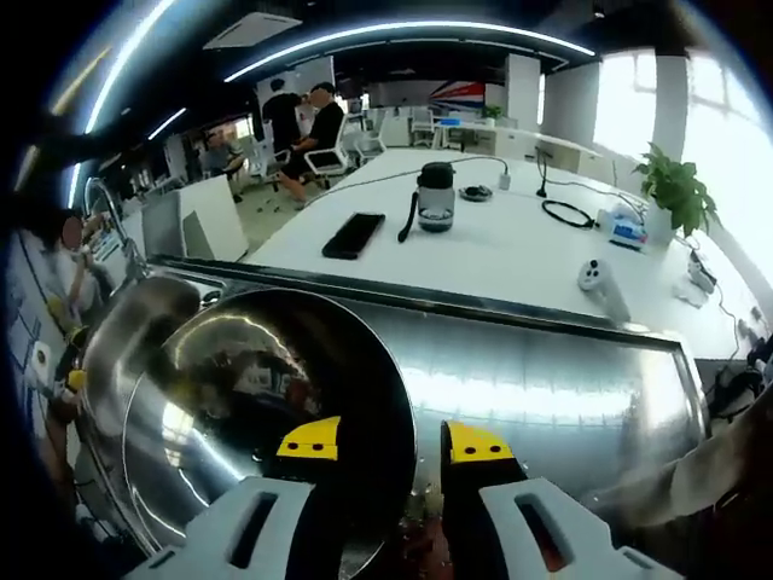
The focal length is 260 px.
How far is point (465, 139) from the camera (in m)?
3.45
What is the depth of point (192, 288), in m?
0.35
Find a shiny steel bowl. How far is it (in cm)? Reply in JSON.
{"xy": [260, 405], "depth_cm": 15.2}
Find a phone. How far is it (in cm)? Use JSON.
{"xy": [353, 235], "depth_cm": 48.2}
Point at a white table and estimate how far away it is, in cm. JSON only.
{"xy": [483, 248], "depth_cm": 44.7}
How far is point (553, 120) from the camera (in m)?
3.32
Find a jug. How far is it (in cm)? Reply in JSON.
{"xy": [435, 199], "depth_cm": 44.9}
